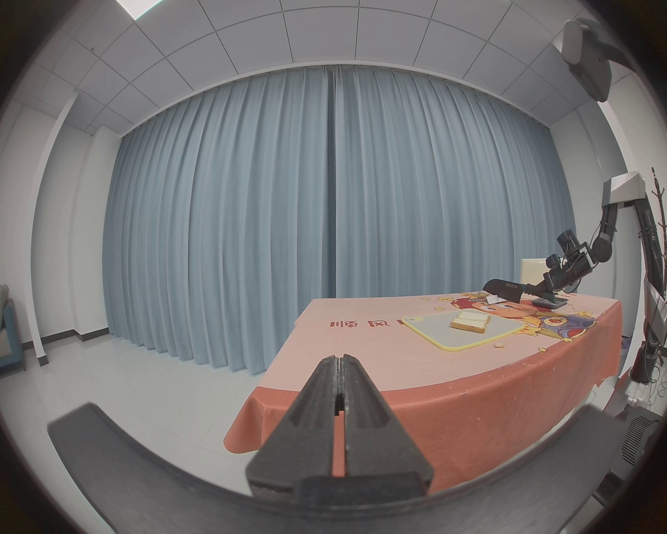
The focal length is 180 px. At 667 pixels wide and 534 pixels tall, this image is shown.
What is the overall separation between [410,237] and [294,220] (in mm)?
823

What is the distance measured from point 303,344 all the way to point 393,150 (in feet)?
4.852

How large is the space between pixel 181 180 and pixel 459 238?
93.22 inches

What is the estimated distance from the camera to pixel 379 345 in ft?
0.996

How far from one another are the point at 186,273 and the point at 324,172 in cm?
131.7

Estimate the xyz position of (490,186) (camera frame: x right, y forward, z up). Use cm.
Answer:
(138.4, 122.1, 68.3)

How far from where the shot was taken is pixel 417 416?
151 millimetres

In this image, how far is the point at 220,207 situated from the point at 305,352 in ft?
4.535

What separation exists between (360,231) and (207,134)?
1635 millimetres

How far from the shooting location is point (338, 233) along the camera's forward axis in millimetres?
1192

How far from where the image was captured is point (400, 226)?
1232 millimetres

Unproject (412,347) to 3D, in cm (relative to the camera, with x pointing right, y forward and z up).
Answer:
(13.9, 28.6, -14.6)

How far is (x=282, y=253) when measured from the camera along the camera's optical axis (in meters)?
1.245

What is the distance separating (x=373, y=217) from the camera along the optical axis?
123.6 cm

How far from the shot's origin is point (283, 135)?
124.6 cm

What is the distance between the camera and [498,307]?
45.5cm

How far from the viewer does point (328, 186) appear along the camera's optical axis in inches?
48.65

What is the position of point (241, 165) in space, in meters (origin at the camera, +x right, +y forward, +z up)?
(-0.725, 1.239, 0.778)
